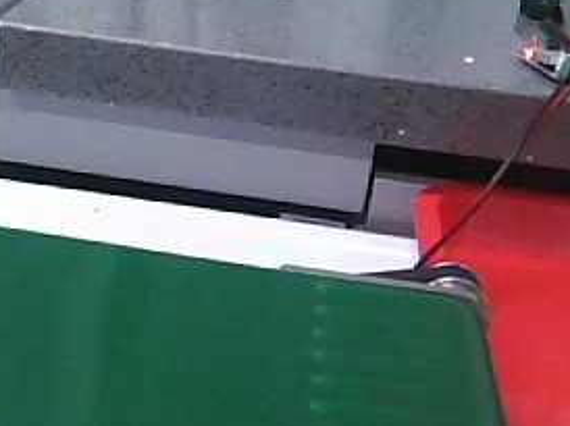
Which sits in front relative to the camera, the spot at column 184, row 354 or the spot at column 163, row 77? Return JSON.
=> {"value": "spot at column 184, row 354"}
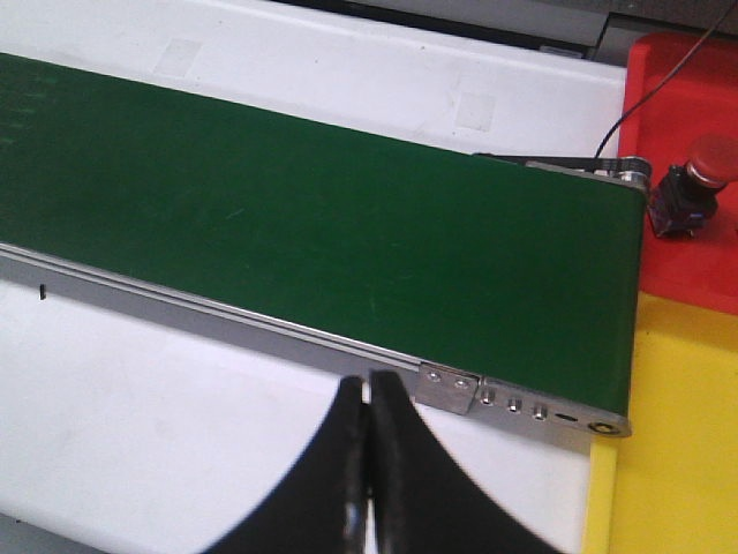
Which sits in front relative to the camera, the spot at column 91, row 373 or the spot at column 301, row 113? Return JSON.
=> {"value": "spot at column 91, row 373"}
